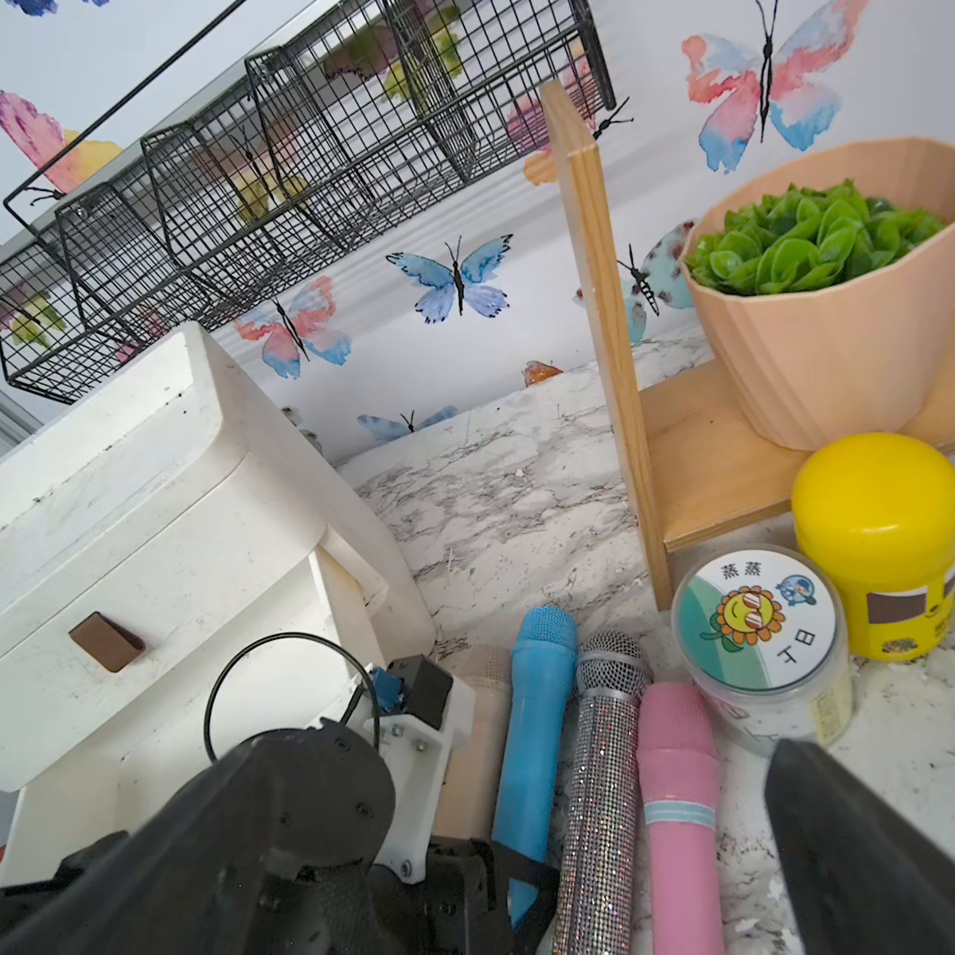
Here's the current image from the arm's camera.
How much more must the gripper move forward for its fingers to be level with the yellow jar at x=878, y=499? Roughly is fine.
16cm
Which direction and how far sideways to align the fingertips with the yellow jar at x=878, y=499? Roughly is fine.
Right: 18cm
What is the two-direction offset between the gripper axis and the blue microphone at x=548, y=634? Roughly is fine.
Right: 3cm / down: 17cm
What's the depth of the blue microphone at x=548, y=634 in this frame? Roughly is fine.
37cm
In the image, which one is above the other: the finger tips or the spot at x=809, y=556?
The spot at x=809, y=556
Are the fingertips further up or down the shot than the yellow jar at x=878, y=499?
Down
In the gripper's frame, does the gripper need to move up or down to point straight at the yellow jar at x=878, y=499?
Down
